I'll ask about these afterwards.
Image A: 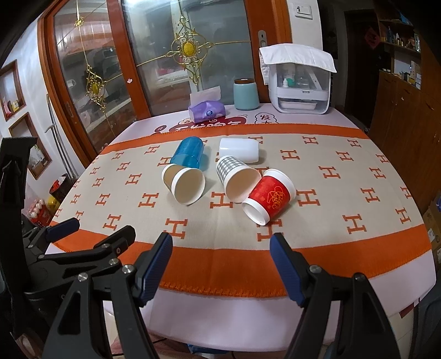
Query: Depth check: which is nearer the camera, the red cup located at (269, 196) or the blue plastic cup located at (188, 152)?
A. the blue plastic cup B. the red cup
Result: B
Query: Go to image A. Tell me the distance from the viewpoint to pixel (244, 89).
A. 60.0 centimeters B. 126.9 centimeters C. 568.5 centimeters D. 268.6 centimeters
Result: A
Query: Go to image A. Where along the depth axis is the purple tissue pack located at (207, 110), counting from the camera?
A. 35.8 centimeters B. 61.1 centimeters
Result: B
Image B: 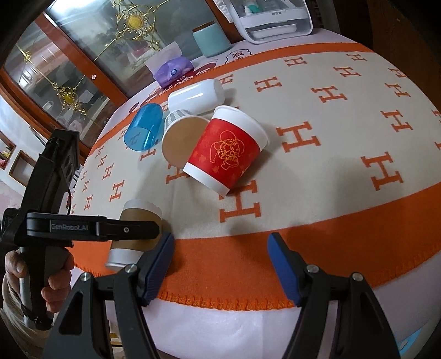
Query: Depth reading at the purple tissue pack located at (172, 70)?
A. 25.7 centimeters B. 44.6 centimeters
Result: B
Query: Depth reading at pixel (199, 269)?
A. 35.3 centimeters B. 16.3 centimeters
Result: B
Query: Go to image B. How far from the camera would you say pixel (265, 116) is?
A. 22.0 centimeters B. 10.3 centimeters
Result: A
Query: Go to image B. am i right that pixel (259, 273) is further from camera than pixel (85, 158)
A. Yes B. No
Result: B
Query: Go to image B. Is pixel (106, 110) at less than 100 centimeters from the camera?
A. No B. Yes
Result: A
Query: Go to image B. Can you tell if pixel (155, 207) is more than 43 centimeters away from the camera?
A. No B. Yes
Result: A
